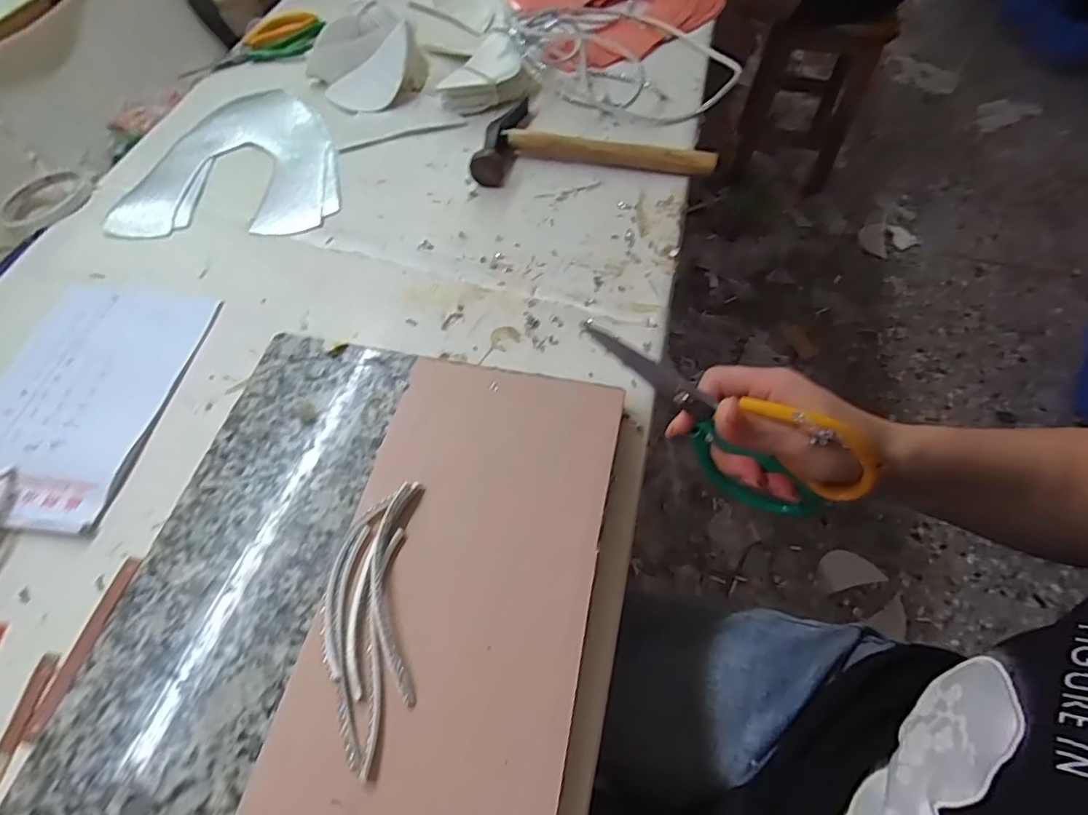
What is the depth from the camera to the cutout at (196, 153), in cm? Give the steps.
Edge pixels: (107, 214), (340, 208)
Actual size parallel to the image plane ≈ 24.6 cm
Apparent size = √((340 - 107)² + (214 - 208)²) = 233 px
Focal length ≈ 550 px
Depth = focal length × actual size / apparent size = 550 × 24.6 / 233 = 58.1 cm
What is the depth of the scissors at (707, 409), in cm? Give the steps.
Edge pixels: (582, 327), (869, 445)
Actual size parallel to the image plane ≈ 18.7 cm
Apparent size = √((869 - 582)² + (445 - 327)²) = 310 px
Depth = focal length × actual size / apparent size = 550 × 18.7 / 310 = 33.2 cm
